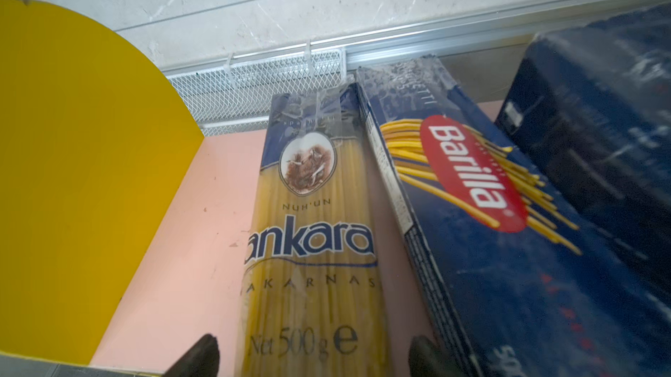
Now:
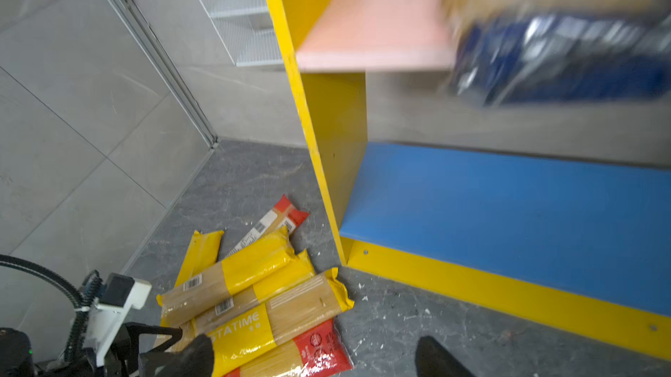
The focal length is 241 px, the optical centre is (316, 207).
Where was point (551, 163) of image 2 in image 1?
hidden
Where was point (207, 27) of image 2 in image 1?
hidden
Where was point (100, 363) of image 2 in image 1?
out of view
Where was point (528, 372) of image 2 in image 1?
out of view
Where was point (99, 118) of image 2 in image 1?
out of view
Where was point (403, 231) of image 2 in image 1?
hidden
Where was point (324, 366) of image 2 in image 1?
out of view
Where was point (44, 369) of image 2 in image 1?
out of view
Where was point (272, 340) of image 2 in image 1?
out of view
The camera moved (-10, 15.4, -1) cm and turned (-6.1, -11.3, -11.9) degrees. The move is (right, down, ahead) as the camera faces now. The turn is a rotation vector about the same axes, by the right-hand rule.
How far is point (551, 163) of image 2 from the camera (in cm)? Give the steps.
Same point in image 1: hidden, so can't triangulate
Depth by eye ~ 37.9 cm
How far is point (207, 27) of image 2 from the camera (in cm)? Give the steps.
Same point in image 1: hidden, so can't triangulate
Depth by eye ~ 57.5 cm
